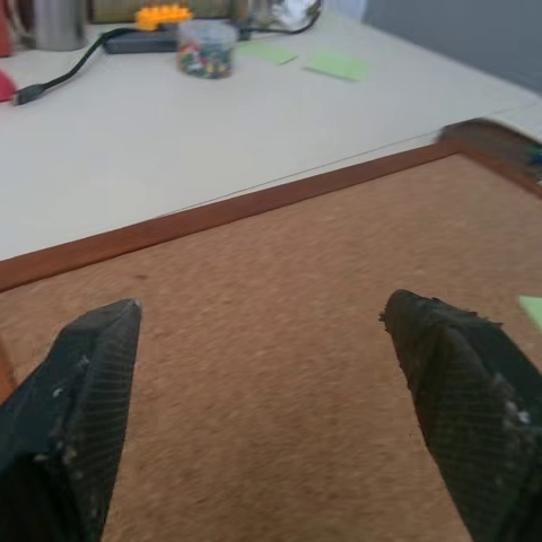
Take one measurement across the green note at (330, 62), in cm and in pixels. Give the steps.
Real span ≈ 6.6 cm
Opposite edges: (311, 57), (366, 72)
Apparent span = √((366 - 311)² + (72 - 57)²) = 57 px
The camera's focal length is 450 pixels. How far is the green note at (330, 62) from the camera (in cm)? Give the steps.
Depth = focal length · real span / apparent span = 450 · 6.6 / 57 = 52.1 cm
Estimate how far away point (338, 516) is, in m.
0.139
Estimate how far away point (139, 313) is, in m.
0.104
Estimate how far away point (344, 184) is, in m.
0.289
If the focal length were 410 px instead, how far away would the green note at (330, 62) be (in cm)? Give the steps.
Depth = focal length · real span / apparent span = 410 · 6.6 / 57 = 47.5 cm
